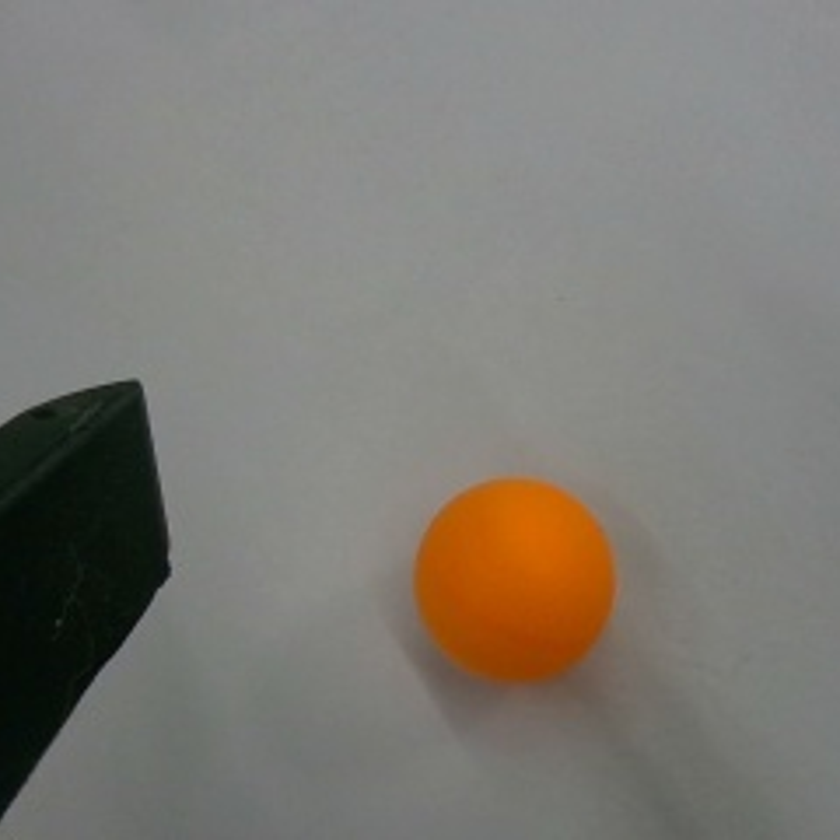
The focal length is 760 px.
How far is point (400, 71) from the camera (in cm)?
25.3
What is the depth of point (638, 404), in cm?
19.2
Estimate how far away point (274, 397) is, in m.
0.197
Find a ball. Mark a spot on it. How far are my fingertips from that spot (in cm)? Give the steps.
Where the fingertips would meet: at (542, 463), depth ≈ 11.2 cm
Ball: at (512, 579), depth ≈ 14.1 cm
Forward = object depth - fingertip depth = 14.1 - 11.2 = 2.9 cm
Right of the fingertips ≈ -0.3 cm
Down from the fingertips ≈ 2.3 cm
Distance = sqrt(forward^2 + right^2 + down^2) = sqrt(2.9^2 + (-0.3)^2 + 2.3^2) = 3.7 cm
